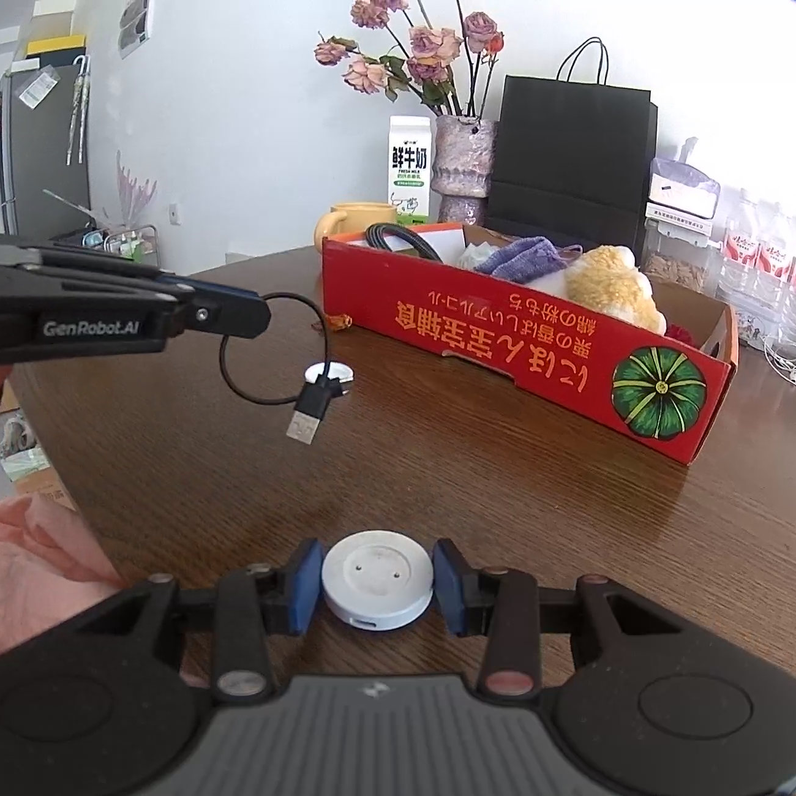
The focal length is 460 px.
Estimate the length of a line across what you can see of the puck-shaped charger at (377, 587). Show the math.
Real span ≈ 3.4 cm
Edge pixels: (377, 529), (377, 631)
Span in the image = 631 - 529 = 102 px
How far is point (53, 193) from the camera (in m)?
1.813
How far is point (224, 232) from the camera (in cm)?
133.3
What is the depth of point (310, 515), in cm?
19.8
